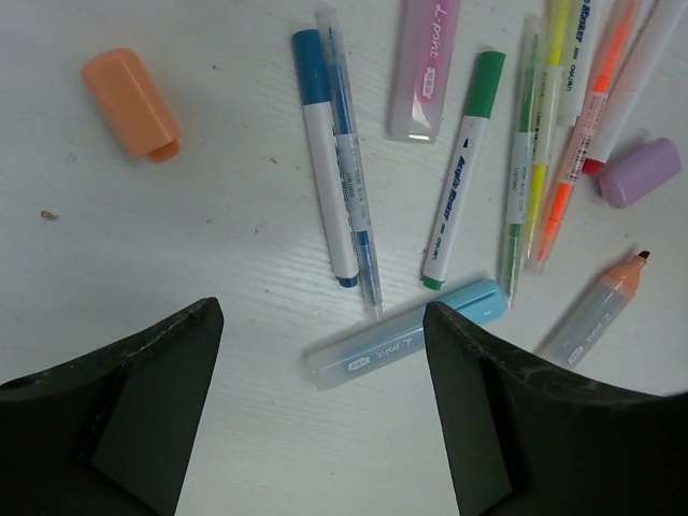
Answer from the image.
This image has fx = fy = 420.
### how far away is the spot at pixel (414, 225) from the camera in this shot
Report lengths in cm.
23cm.

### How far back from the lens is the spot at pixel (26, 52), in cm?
17cm.

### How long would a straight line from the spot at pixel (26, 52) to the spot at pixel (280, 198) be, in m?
0.12m.

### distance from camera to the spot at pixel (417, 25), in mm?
186mm.

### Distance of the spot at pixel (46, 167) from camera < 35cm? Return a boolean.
True

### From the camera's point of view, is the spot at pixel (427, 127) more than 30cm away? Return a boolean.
False

